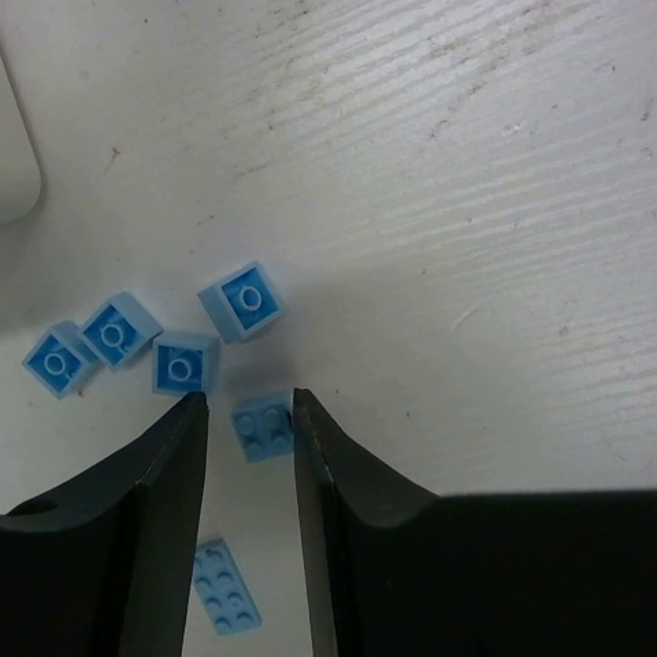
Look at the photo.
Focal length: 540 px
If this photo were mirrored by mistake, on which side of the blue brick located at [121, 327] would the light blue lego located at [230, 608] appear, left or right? left
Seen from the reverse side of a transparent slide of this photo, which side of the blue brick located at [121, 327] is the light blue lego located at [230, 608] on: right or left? left
